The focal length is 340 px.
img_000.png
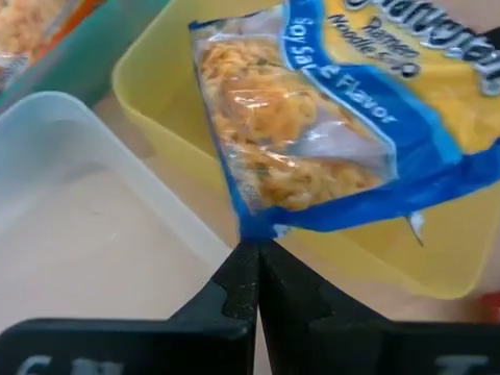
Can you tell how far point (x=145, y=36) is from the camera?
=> ~16.5 centimetres.
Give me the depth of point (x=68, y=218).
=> ~18.9 centimetres.
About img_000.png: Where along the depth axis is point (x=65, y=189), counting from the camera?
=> ~19.3 centimetres.
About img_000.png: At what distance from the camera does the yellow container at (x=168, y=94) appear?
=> ~21.3 centimetres.
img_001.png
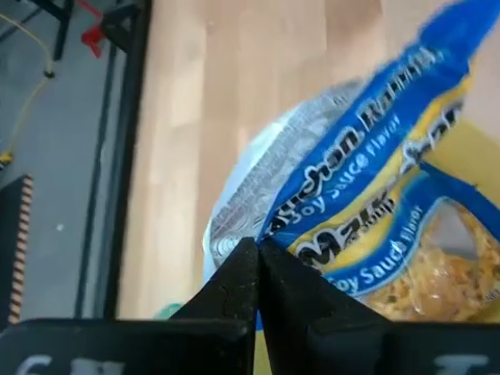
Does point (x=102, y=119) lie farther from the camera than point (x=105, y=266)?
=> Yep.
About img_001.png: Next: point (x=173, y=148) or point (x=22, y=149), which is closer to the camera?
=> Point (x=173, y=148).
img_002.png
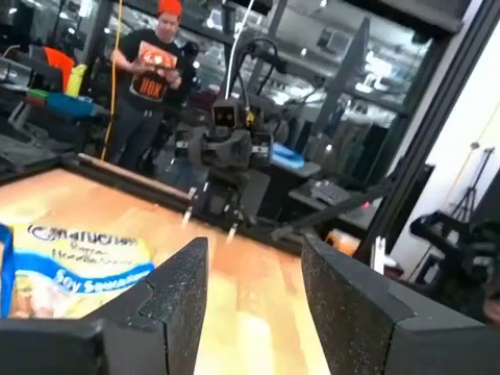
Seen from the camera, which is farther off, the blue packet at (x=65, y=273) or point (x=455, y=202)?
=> Point (x=455, y=202).
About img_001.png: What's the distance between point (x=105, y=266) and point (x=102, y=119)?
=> ~195.3 centimetres.
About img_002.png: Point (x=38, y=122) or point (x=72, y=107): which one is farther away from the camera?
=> Point (x=38, y=122).
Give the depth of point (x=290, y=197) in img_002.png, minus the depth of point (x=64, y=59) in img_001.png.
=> -134.7 centimetres.
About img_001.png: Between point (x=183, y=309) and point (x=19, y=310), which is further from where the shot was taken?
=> Point (x=19, y=310).
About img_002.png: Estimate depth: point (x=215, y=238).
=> ~71.3 centimetres.
